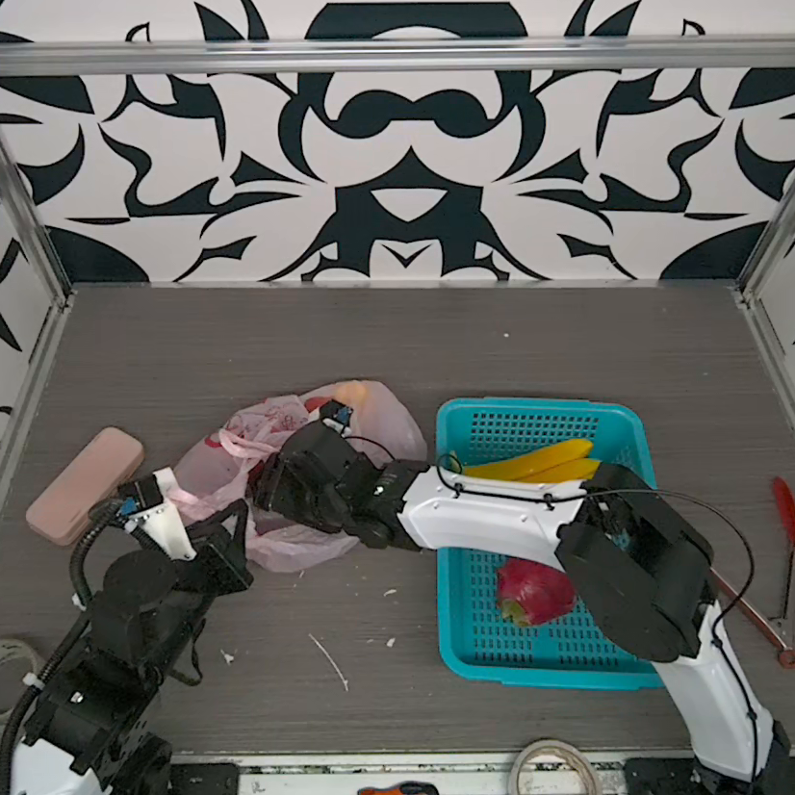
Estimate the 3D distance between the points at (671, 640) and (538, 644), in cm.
36.0
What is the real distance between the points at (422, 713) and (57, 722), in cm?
40.2
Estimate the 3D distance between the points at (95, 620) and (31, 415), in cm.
63.4
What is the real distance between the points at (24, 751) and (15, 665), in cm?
32.4
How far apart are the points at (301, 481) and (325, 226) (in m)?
0.57
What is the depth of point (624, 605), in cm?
52.3
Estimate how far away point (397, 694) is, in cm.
83.1
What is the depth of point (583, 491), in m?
0.57
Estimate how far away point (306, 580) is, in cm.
91.1
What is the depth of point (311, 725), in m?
0.81
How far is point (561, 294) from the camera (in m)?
1.25
